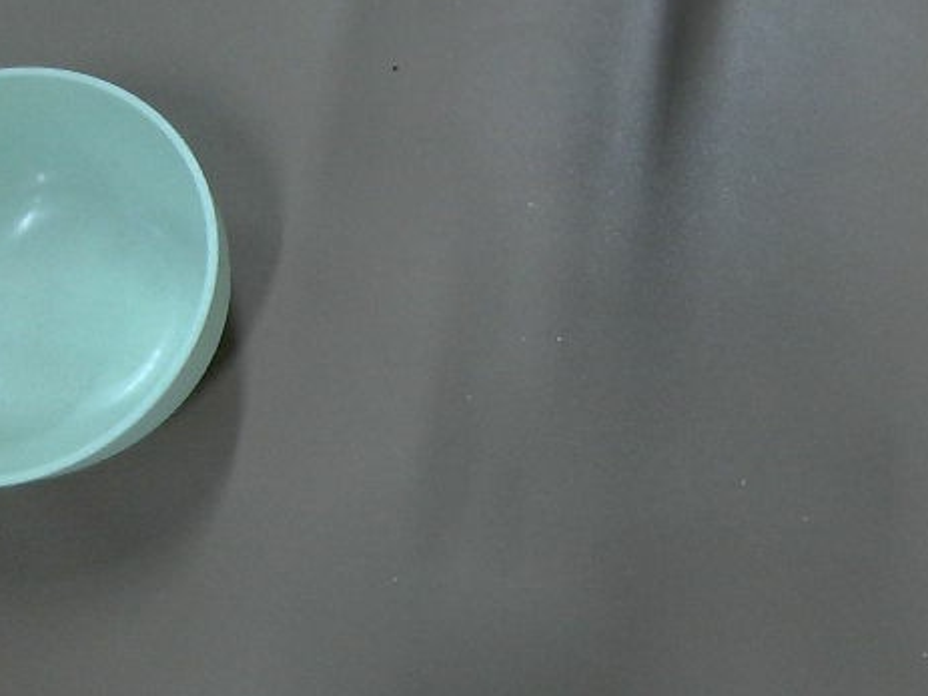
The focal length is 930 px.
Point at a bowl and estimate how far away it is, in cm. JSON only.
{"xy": [89, 253], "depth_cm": 33.6}
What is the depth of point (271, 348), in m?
0.34
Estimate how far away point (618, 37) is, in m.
0.36
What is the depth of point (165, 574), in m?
0.32
